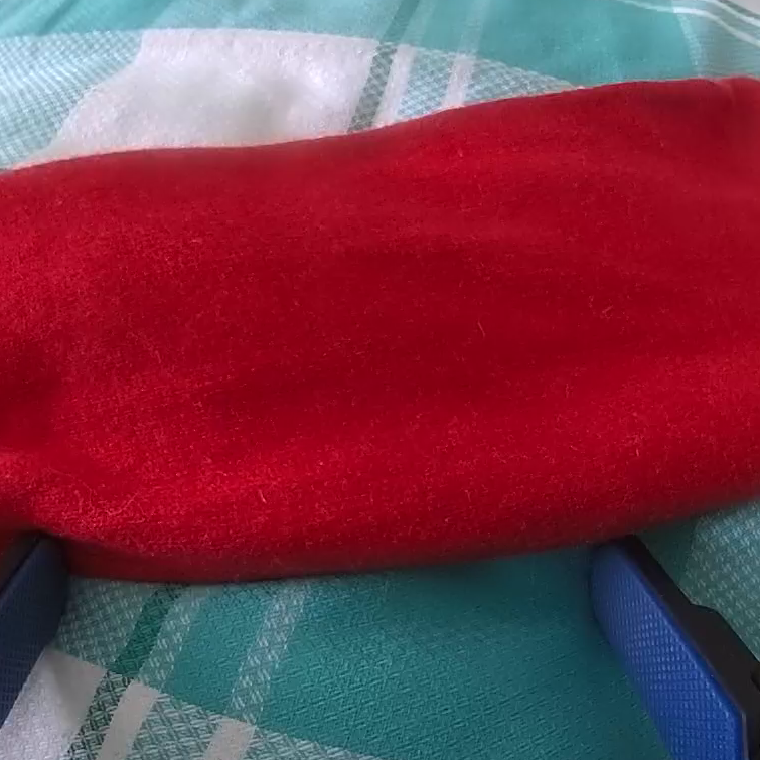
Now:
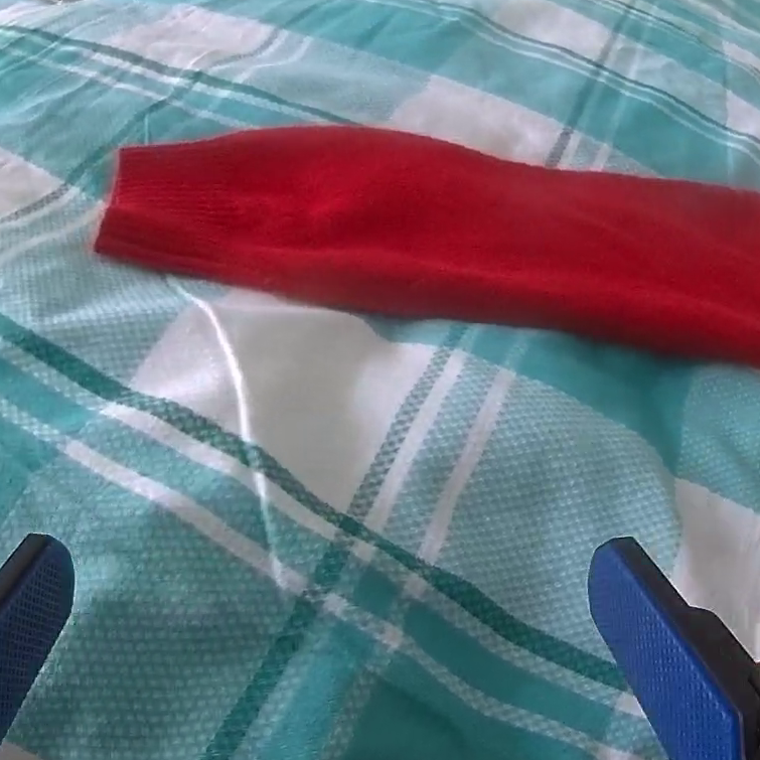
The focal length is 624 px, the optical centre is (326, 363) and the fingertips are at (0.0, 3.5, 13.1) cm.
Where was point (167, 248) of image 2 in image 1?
out of view
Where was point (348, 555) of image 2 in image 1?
out of view
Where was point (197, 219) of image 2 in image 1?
out of view
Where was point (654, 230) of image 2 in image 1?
[587, 198]
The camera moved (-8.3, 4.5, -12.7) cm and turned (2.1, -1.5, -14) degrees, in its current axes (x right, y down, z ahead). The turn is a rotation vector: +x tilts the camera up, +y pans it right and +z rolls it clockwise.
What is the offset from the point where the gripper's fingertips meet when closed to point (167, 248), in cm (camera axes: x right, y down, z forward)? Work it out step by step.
Same point in image 1: out of view, so can't triangulate
Depth by eye ≈ 21.8 cm
Right of the camera ≈ -5.8 cm
Down from the camera ≈ -4.2 cm
From the fingertips = (right, down, depth) - fingertips = (-5.8, -4.2, 21.8) - (0.0, 3.5, 13.1) = (-5.8, -7.7, 8.7) cm
Would the fingertips close on that exact spot? no
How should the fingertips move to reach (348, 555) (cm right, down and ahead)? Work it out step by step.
Same point in image 1: out of view, so can't triangulate
Depth by eye ≈ 15.4 cm
Right of the camera ≈ 0.6 cm
Down from the camera ≈ 4.9 cm
From the fingertips = (right, down, depth) - fingertips = (0.6, 4.9, 15.4) - (0.0, 3.5, 13.1) = (0.6, 1.4, 2.3) cm
Would the fingertips close on that exact spot? no
